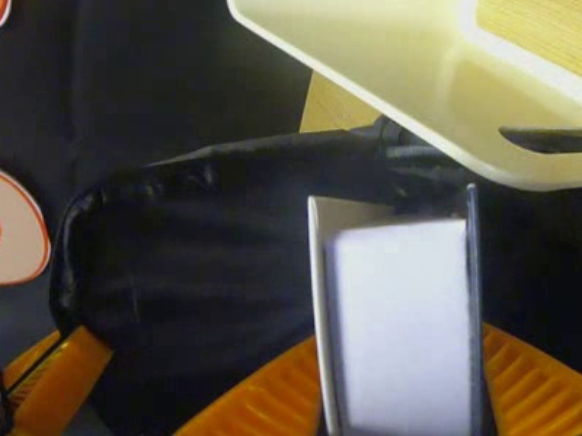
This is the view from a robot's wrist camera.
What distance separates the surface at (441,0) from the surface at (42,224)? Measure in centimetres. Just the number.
55.2

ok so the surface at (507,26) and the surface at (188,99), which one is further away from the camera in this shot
surface at (188,99)

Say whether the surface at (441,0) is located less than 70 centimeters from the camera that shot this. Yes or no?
yes

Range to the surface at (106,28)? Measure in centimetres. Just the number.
43.3

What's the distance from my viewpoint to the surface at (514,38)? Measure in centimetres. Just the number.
25.7

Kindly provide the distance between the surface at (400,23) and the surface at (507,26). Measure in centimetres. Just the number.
7.6

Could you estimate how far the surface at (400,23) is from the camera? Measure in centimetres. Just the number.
29.3

